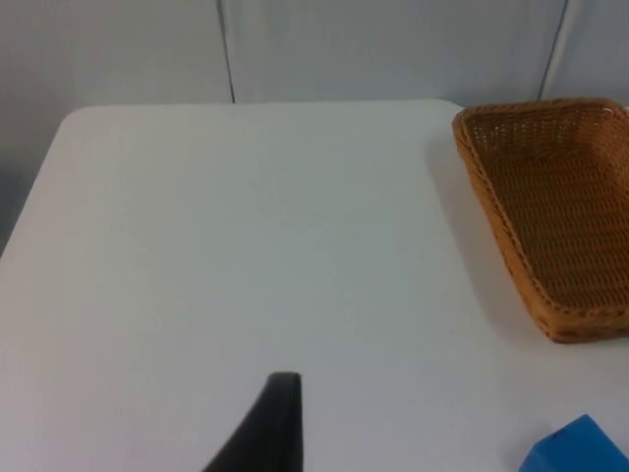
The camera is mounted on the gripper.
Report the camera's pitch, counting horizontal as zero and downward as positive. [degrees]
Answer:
About 46 degrees
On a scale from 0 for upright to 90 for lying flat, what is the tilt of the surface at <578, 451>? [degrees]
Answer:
About 87 degrees
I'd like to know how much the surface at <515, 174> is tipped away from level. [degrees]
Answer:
About 1 degree
